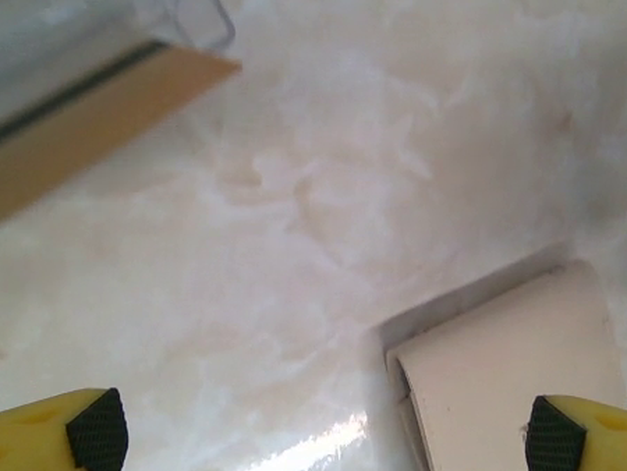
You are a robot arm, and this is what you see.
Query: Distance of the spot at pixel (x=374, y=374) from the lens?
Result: 200 mm
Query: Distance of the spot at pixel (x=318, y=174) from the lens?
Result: 187 mm
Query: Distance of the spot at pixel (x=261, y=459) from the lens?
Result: 181 mm
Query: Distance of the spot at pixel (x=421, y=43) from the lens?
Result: 204 mm
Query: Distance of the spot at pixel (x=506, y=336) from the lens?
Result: 209 mm
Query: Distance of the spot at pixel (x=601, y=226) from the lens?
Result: 256 mm
